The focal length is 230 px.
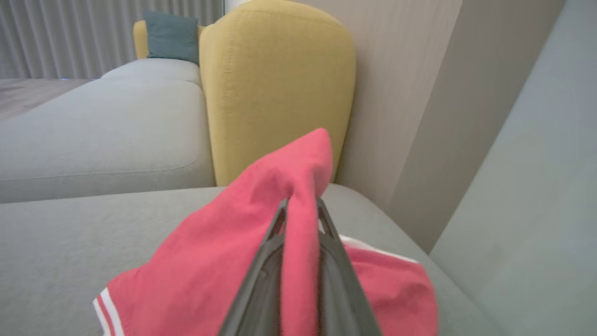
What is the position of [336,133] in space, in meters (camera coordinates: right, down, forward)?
(0.089, -0.124, 0.536)

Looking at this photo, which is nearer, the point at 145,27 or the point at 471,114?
the point at 471,114

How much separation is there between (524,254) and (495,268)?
0.072 metres

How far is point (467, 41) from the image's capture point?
1.095 ft

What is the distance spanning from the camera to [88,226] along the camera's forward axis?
0.909 ft

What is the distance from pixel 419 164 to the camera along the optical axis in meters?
0.441

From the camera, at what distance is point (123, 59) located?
2791 millimetres

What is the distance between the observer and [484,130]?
1.476 feet

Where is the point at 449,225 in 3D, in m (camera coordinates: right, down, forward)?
(0.389, 0.101, 0.589)

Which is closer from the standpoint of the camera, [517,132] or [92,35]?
[517,132]

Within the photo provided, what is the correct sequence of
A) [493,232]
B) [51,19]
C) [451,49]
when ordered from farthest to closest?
[51,19], [493,232], [451,49]

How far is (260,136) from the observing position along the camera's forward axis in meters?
0.474

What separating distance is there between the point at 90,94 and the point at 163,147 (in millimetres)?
537

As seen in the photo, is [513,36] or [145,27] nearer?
[513,36]

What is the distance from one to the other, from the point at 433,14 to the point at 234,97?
0.355 meters

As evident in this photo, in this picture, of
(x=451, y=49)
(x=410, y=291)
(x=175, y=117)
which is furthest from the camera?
(x=175, y=117)

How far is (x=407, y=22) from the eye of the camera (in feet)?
1.283

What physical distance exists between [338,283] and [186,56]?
8.995 ft

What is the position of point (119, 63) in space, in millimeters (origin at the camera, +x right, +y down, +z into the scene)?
(-2249, -1549, 2790)

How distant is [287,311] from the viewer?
6.1 cm

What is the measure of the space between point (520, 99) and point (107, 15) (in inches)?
151.53

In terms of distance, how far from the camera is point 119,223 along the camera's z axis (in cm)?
28.8

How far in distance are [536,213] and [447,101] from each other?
28.1 centimetres
